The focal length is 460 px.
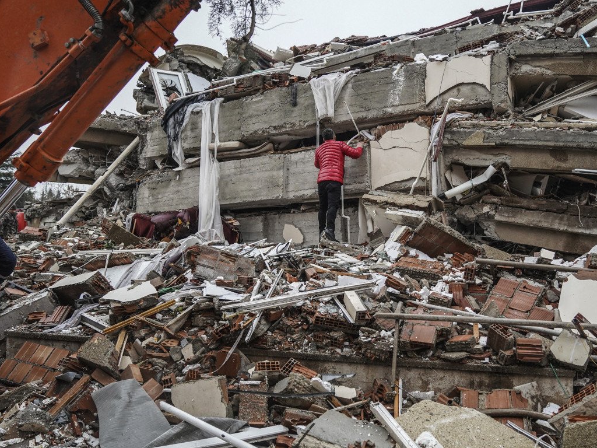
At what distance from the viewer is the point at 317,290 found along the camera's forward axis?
4656mm

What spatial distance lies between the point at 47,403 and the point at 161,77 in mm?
10284

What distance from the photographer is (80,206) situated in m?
12.5

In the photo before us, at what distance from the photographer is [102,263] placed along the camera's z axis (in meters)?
6.63

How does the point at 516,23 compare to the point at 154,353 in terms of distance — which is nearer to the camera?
the point at 154,353

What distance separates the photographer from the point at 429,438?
2.85 metres

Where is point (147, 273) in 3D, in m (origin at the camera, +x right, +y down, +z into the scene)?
(-2.01, 0.66, 6.15)

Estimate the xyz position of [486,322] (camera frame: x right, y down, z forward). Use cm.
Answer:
(158, 83, 379)

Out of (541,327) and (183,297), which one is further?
(183,297)

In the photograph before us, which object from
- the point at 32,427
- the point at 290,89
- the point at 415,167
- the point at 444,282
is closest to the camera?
the point at 32,427

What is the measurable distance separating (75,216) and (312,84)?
7817 mm

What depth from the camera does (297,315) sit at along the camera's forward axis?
457cm

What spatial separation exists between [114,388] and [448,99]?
6.48m

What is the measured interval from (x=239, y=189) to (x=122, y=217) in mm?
3606

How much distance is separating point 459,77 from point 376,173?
2.07 meters

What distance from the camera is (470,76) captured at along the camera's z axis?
7.40 m

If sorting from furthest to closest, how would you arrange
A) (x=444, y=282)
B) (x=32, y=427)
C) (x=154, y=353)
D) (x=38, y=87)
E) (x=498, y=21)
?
(x=498, y=21) → (x=444, y=282) → (x=154, y=353) → (x=32, y=427) → (x=38, y=87)

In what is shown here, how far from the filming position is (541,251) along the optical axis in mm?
5954

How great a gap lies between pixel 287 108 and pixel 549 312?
622 centimetres

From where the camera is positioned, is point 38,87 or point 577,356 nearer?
point 38,87

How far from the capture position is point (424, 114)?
7.80m

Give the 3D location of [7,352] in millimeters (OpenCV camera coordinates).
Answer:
(-3196, 1416, 5137)

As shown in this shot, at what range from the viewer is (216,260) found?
19.2ft
